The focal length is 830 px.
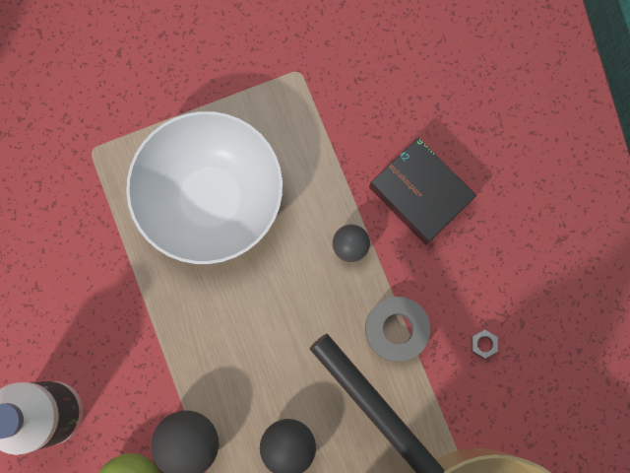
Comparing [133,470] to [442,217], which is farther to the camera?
[442,217]

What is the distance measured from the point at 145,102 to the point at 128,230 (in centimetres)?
14.3

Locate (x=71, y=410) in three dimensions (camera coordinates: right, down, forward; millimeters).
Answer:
(-242, 172, 822)

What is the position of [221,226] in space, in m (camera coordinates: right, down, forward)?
(-0.100, -0.011, 0.889)

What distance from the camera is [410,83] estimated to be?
3.018 feet

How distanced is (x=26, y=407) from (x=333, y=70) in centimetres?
47.4

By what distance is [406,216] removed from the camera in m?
0.868

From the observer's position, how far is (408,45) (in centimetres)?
92.7

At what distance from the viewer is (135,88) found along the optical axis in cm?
91.8

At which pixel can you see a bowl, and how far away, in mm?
(204,187), 896 mm

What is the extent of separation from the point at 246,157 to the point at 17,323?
0.300 metres

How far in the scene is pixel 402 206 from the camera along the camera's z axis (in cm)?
87.0

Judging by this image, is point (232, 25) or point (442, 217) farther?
point (232, 25)

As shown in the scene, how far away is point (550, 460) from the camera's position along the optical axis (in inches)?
33.69

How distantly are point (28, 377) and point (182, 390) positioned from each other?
16.3 cm

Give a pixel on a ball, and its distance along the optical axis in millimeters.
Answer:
[184,442], 793 millimeters

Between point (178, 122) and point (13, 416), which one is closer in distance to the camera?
point (13, 416)

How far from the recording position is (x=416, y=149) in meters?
0.879

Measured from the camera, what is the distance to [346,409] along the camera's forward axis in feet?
2.833
